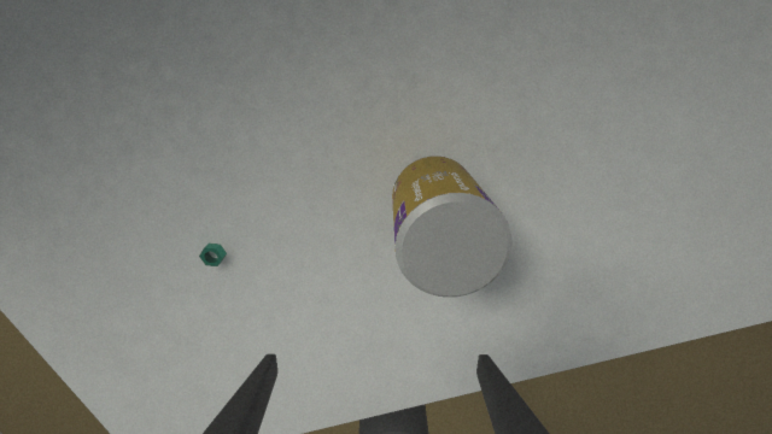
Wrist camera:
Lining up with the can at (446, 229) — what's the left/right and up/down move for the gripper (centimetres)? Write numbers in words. Right four centimetres, up zero centimetres
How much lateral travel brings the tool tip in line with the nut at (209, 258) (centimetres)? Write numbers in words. Left sixteen centimetres
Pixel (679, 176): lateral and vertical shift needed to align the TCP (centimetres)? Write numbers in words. Right twenty-seven centimetres, up one centimetre
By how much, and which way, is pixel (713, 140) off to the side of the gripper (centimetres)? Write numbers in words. Right twenty-nine centimetres
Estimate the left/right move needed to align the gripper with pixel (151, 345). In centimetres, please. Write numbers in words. Left twenty-five centimetres
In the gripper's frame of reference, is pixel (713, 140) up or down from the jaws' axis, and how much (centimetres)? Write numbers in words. Up four centimetres
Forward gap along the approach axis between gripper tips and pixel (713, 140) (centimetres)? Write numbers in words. Twenty-one centimetres
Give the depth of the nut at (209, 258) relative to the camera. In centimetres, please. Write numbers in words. Thirty-four centimetres
